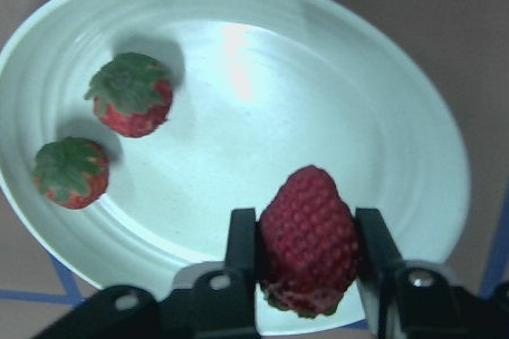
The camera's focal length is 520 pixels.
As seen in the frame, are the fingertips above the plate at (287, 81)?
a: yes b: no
b
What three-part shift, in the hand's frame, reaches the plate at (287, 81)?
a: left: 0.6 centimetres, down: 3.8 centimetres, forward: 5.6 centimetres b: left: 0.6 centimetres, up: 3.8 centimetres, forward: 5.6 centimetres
b
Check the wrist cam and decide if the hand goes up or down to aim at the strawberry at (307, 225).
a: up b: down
a
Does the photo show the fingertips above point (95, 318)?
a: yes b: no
a
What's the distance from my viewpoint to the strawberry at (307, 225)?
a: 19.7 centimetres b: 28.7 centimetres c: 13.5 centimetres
c
